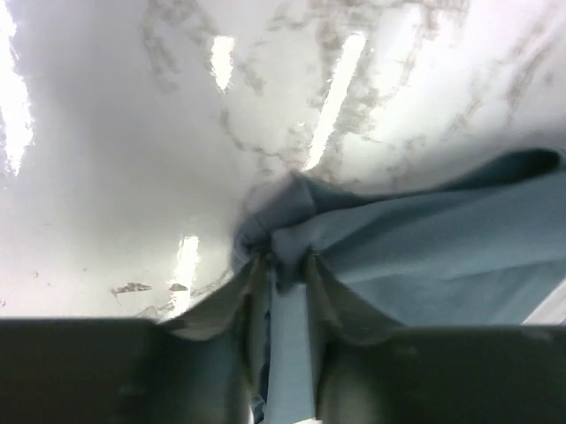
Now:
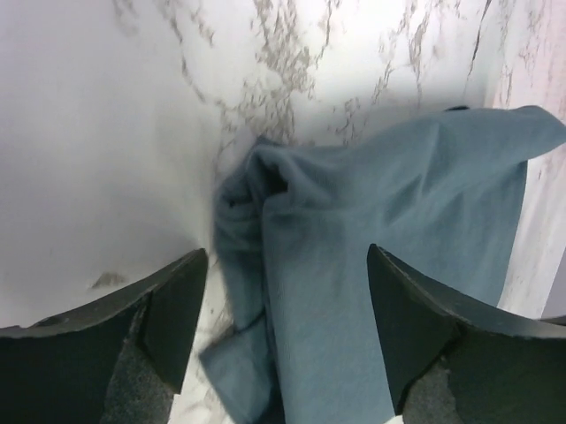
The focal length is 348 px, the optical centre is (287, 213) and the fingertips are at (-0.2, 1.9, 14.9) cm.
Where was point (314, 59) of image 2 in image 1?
[382, 101]
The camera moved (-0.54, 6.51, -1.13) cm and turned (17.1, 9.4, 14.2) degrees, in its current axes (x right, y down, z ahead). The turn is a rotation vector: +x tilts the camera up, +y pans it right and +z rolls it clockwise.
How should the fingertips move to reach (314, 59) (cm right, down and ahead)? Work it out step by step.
Match in image 1: (382, 101)
Lens distortion: small
Without the rotation = (382, 101) rotated by (-17.1, -9.4, -14.2) degrees = (304, 198)
Shift in y = 198 − 59 = 139 px
Pixels from centre = 198 − 213 = -15 px
Depth = (focal length × move down − pixels from centre × move ahead) ÷ shift = (348 × 6.51 − (-15) × (-1.13)) ÷ 139 = (2265.48 − 16.95) ÷ 139 = 2248.53 ÷ 139 = 16.2 cm
Right of the camera = (x − centre x) × depth ÷ focal length = (314 − 287) × 16.2 ÷ 348 = 1.3 cm
Down from the camera = (y − centre y) × depth ÷ focal length = (59 − 213) × 16.2 ÷ 348 = -7.2 cm
From the fingertips = (right, down, depth) − fingertips = (1.3, -7.2, 16.2) − (-0.2, 1.9, 14.9) = (1.5, -9.1, 1.3) cm
If I closed now, would that point be between the fingertips? no
